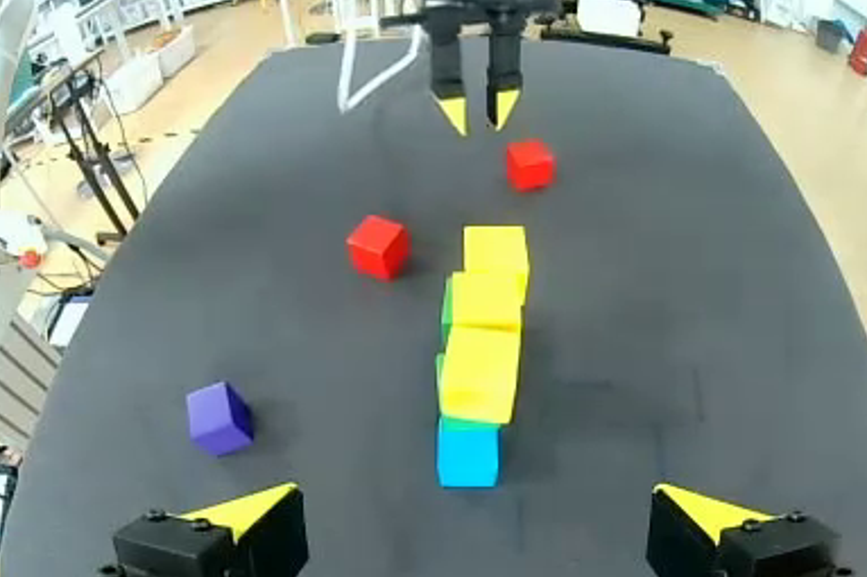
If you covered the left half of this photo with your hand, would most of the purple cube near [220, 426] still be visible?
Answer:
No
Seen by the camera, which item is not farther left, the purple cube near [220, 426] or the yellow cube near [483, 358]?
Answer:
The yellow cube
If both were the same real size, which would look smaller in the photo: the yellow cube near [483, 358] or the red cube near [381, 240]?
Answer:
The red cube
